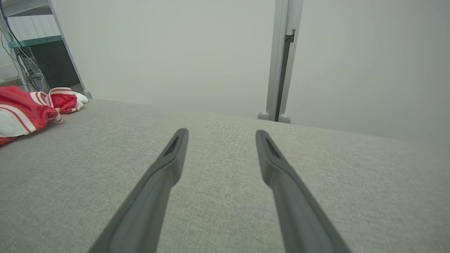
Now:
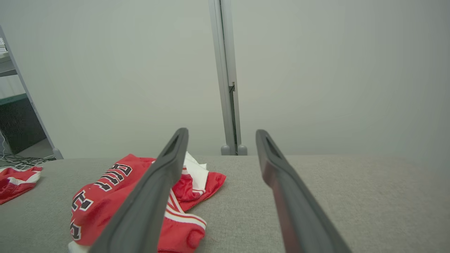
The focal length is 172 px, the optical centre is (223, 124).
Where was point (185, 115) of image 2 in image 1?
[223, 68]
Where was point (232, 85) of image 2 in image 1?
[290, 35]
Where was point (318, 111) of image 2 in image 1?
[401, 85]
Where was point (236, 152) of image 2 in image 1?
[276, 120]
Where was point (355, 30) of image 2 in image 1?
out of view
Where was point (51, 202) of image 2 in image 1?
[62, 141]
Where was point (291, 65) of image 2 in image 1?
[384, 14]
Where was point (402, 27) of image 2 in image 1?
out of view
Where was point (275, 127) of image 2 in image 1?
[334, 99]
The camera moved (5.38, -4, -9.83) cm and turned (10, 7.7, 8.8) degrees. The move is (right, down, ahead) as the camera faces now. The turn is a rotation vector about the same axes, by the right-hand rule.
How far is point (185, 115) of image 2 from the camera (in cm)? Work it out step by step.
Match in image 1: (223, 68)
Lens distortion: small
Corrected for the turn = (223, 68) rotated by (-10, -7.7, -8.8) degrees = (194, 102)
Shift in y = 102 - 115 = -13 px
Pixels from centre = 102 - 124 = -22 px
Depth = (focal length × move down - pixels from centre × move ahead) / shift = (172 × (-4) - (-22) × (-9.83)) / (-13) = (-688 - 216.26) / (-13) = -904.26 / (-13) = 69.6 cm
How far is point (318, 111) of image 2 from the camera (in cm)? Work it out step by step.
Match in image 1: (401, 85)
Lens distortion: too large to triangulate
Depth ≈ 59.5 cm
